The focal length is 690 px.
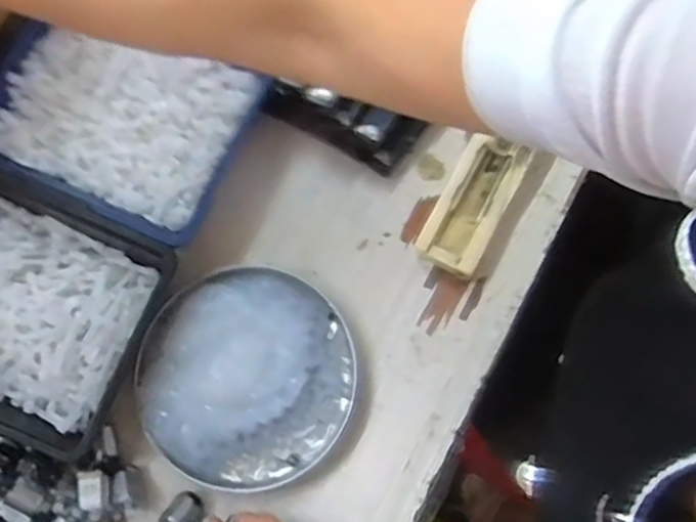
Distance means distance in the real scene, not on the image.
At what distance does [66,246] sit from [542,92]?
1.173 feet

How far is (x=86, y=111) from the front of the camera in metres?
0.47

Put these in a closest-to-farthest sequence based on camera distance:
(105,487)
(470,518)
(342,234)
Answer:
1. (105,487)
2. (342,234)
3. (470,518)

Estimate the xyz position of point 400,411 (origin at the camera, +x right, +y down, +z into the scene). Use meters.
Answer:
(0.035, 0.102, 0.468)

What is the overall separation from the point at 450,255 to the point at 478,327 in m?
0.05

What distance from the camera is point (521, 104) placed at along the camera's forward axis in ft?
0.78

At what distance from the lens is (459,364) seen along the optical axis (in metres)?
0.47

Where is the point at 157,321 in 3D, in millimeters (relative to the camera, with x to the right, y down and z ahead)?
(-131, 42, 477)

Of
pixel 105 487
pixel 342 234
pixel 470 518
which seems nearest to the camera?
pixel 105 487

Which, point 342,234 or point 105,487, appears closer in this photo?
point 105,487

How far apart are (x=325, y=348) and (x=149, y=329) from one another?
0.397 ft

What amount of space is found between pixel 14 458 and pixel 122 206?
0.18 m

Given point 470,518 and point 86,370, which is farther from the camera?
point 470,518

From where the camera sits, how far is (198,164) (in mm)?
471

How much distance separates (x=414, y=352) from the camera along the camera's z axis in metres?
0.48

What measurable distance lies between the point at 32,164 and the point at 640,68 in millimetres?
384

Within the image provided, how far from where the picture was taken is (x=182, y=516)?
1.442 ft

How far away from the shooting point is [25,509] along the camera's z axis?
1.424 ft

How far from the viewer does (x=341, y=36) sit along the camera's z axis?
0.891 feet

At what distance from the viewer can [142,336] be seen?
0.47 m

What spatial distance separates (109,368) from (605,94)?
35.4 centimetres

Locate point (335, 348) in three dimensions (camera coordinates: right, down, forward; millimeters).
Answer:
(-9, 61, 483)
